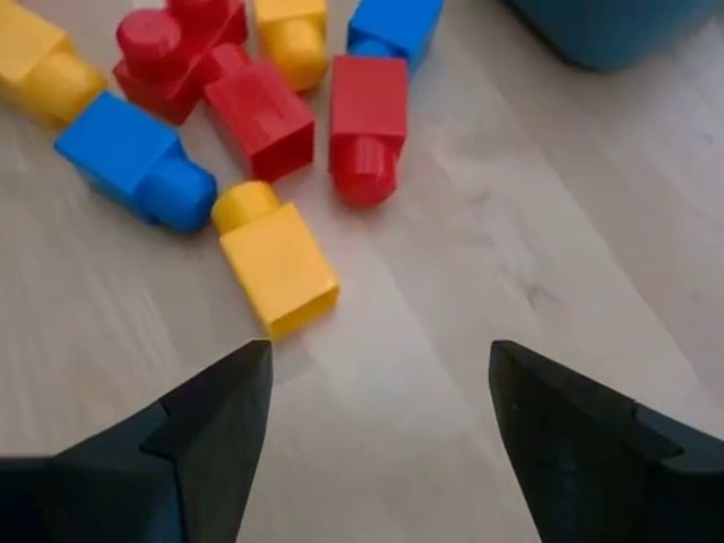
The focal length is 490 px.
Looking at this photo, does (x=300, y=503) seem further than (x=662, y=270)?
No

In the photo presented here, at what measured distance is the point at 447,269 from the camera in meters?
0.215

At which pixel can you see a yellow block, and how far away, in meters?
(275, 263), 0.175 meters

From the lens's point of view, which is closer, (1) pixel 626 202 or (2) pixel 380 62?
(2) pixel 380 62

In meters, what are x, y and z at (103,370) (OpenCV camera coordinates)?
(-0.102, 0.039, 0.187)

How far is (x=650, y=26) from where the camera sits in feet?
0.718

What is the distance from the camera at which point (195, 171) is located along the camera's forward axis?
0.189 meters

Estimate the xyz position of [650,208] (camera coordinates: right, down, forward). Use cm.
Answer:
(13.4, -2.9, 23.4)

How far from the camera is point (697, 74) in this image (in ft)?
0.858

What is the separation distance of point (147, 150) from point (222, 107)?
0.034m

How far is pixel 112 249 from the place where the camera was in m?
0.202

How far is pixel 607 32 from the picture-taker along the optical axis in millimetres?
223

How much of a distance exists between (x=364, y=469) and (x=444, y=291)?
0.260ft

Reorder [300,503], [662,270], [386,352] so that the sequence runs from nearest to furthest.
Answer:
[300,503]
[386,352]
[662,270]

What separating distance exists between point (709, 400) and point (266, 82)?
22.5cm

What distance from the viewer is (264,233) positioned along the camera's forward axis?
0.585 feet

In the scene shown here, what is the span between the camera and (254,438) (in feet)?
0.294
